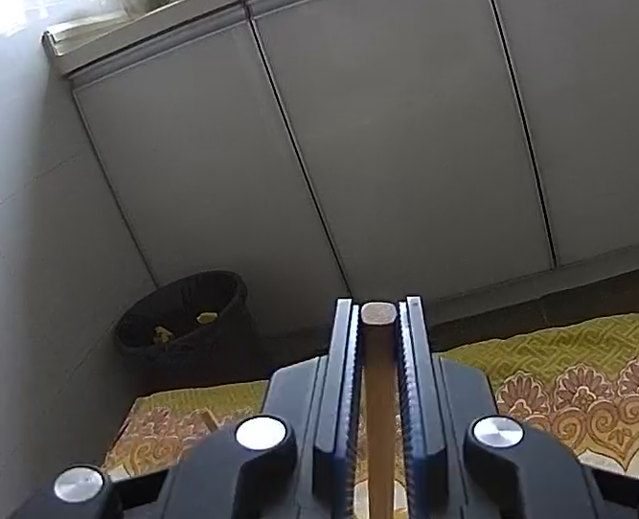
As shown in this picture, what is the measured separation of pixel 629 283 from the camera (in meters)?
1.072

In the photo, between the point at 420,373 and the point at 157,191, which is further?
the point at 157,191

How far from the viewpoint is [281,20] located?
0.938 metres

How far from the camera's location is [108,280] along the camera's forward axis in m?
1.082

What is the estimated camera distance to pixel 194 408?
688mm

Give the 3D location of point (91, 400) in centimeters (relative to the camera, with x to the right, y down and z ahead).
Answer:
(-39.2, 25.0, 94.7)

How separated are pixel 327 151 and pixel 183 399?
52.2 centimetres

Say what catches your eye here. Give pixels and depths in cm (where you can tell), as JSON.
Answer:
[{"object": "dark wastebasket", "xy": [187, 322]}, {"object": "floral floor cloth", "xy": [584, 384], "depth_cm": 50.0}]

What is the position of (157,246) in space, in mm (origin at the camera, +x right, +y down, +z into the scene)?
(-333, -21, 1187)

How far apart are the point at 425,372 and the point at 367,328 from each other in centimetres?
2.5

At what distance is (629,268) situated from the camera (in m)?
1.075

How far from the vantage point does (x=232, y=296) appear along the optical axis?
108.8 centimetres

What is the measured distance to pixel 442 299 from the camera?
1.148 meters

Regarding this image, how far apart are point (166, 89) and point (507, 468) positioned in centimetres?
105.4

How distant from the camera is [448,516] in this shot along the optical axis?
0.068m

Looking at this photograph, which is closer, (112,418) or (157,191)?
(112,418)

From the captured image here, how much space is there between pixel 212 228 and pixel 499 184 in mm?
551

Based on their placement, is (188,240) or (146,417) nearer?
(146,417)
